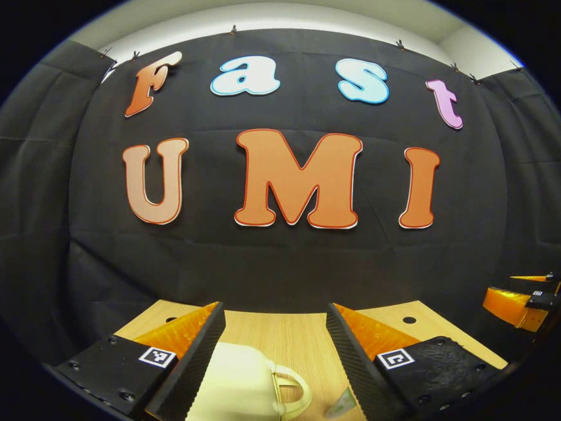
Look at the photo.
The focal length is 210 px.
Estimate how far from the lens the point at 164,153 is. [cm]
62.0 cm
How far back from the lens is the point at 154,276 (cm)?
65.9 cm
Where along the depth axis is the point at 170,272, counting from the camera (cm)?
67.0 cm
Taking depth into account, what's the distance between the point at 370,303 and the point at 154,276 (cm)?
86.7 cm
